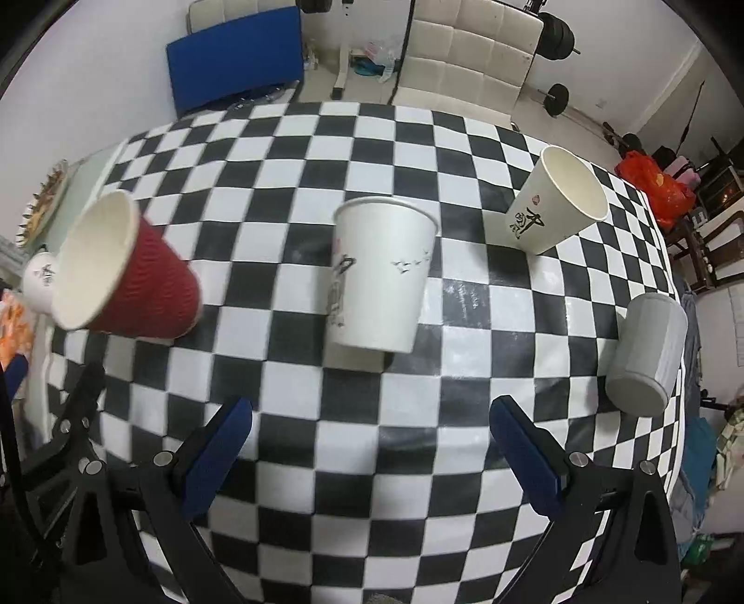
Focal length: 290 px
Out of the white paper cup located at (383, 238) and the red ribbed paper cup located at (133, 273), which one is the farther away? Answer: I think the white paper cup.
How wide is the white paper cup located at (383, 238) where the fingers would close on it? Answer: Probably around 5.9 cm.
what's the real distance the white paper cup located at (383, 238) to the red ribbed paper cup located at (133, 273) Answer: Around 14.4 cm.
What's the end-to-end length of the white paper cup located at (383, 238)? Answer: I'd put the white paper cup located at (383, 238) at 9.0 cm.
